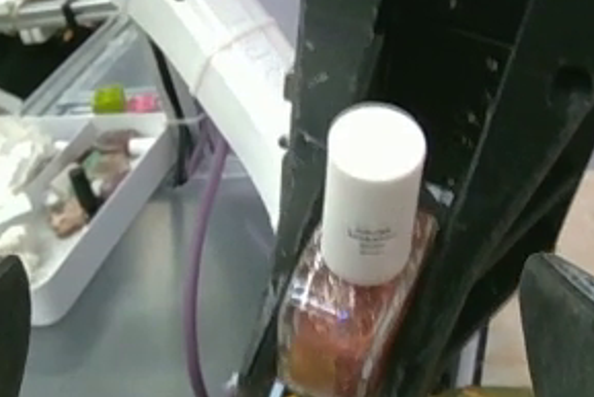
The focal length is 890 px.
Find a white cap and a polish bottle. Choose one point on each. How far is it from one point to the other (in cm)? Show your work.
White cap: pixel (375, 145), depth: about 14.1 cm
Polish bottle: pixel (356, 270), depth: about 15.5 cm
Difference in the image plane: about 2.2 cm
Depth difference = 15.5 - 14.1 = 1.4 cm
Straight-line distance = sqrt(difference in the image plane^2 + depth difference^2) = sqrt(2.2^2 + 1.4^2) = 2.6 cm
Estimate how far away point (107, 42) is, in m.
1.18
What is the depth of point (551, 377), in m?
0.13
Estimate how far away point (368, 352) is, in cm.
16.1
